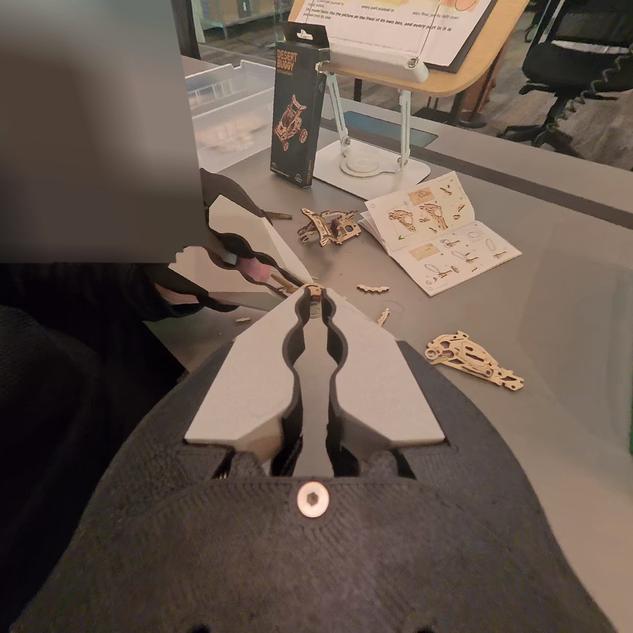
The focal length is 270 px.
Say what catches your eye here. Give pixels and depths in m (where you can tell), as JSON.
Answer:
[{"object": "open instruction booklet", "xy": [441, 233], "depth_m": 0.404}, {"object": "white stand", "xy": [370, 161], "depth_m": 0.524}, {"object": "dark kit box", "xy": [298, 103], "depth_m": 0.418}, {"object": "grey table", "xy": [479, 308], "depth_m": 0.328}, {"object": "stick", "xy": [284, 285]}, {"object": "partly built wooden model", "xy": [328, 227]}]

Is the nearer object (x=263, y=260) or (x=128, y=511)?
(x=128, y=511)

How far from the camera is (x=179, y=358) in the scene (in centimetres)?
30.4

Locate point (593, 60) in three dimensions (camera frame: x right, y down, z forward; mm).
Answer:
(1357, -1252, 1300)

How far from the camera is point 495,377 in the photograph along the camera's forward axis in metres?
0.273

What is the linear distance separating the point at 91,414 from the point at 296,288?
0.780ft

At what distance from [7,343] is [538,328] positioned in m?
0.493

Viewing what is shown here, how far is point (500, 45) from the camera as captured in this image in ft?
0.970

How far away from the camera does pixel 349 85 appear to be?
8.998 feet

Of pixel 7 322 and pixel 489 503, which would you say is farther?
pixel 7 322

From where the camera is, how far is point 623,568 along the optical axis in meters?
0.193

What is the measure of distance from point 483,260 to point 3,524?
1.741ft

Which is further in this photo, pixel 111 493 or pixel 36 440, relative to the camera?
pixel 36 440

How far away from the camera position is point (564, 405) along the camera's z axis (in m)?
0.259

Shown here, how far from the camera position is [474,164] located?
20.48 inches

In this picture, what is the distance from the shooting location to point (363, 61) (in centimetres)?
35.8

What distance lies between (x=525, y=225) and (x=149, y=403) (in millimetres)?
573

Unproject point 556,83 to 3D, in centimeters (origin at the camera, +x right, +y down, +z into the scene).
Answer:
(116.7, -113.4, 129.4)
